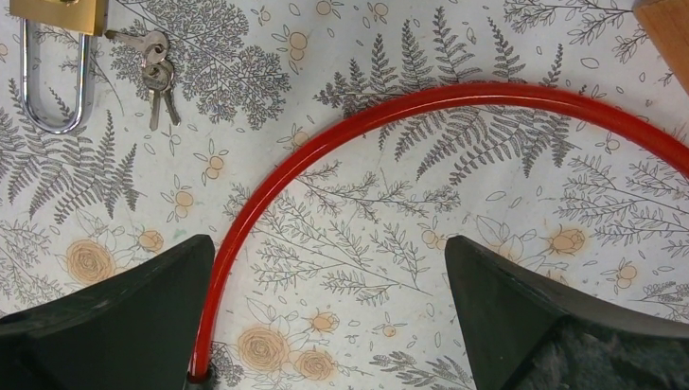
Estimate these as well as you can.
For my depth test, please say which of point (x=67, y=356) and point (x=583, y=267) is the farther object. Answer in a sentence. Of point (x=67, y=356) and point (x=583, y=267), the more distant from the viewpoint is point (x=583, y=267).
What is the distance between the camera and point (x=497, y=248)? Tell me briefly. The camera is separated from point (x=497, y=248) by 272 mm.
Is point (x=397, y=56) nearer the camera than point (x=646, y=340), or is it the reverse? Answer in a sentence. Weighing point (x=397, y=56) against point (x=646, y=340) for camera distance, the nearer is point (x=646, y=340).
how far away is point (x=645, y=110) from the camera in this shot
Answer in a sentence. From the look of it, point (x=645, y=110) is 241 mm from the camera.
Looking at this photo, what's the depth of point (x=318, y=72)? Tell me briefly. From the lens, point (x=318, y=72) is about 251 mm away.
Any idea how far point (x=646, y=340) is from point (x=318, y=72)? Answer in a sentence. A straight line from point (x=646, y=340) to point (x=318, y=72) would be 224 mm long.
